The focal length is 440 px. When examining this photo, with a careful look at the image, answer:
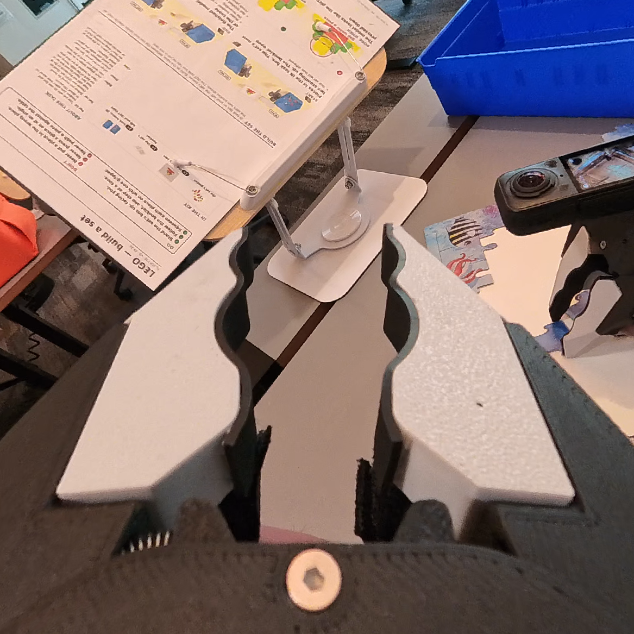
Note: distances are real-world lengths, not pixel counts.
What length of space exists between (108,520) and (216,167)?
1.484 feet

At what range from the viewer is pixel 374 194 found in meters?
0.63

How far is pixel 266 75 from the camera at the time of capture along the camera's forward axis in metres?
0.48

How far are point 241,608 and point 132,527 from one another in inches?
0.83

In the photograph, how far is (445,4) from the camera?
8.371ft

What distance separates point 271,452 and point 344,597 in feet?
1.45

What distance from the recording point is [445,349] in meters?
0.09

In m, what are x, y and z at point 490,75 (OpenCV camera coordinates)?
(0.222, -0.317, 0.534)

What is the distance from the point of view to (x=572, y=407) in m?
0.08

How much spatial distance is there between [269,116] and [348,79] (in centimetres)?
10.8

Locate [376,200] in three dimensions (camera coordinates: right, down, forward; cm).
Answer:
(8.4, -17.5, 61.6)

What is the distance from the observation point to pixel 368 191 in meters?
0.64

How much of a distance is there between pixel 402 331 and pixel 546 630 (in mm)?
60

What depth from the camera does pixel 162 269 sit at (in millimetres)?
443

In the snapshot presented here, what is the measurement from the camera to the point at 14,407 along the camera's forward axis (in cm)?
234.7

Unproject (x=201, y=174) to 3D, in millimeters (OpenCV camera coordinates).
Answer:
(-126, -160, 458)

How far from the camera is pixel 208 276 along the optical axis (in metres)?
0.11
